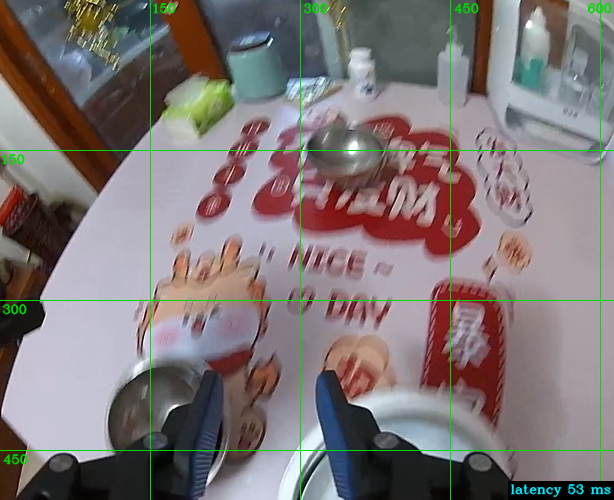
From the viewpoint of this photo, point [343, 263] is 39.1 centimeters away.
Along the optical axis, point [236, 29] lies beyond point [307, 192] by 16.3 centimeters.
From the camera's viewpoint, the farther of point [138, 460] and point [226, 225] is point [226, 225].
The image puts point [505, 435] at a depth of 24.6 centimeters.
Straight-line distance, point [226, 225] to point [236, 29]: 53.1 centimeters.
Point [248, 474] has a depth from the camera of 26.3 centimeters.
